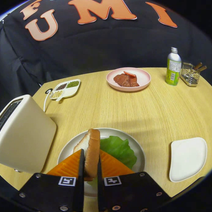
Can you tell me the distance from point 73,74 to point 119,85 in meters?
0.495

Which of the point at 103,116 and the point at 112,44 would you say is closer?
the point at 103,116

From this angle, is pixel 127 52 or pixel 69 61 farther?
pixel 69 61

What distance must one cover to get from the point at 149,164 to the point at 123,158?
0.075m

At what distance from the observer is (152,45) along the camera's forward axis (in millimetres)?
481

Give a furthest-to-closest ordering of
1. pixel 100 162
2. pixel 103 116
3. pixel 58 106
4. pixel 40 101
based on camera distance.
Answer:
1. pixel 40 101
2. pixel 58 106
3. pixel 103 116
4. pixel 100 162

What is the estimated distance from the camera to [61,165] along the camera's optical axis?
8.4cm

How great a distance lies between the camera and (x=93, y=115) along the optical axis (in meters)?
0.329

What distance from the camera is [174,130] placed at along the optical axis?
23.0cm

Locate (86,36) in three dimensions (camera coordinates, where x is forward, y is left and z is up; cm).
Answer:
(49.2, 10.2, 51.2)

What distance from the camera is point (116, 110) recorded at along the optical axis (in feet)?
1.080

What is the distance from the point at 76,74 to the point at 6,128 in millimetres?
723

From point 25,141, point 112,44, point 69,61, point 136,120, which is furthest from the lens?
point 69,61

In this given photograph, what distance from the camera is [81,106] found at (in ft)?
1.226

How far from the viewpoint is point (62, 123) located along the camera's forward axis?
0.319m

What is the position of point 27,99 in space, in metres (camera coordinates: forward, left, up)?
(0.183, 0.181, 0.020)

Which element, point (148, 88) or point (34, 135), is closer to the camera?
point (34, 135)

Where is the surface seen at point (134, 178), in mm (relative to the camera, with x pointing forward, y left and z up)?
(62, -28, -70)

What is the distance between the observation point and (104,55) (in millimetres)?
595

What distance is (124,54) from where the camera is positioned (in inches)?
22.52

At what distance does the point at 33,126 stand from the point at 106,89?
331mm

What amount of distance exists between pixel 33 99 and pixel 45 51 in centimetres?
69.5

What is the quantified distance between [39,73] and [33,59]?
0.595ft
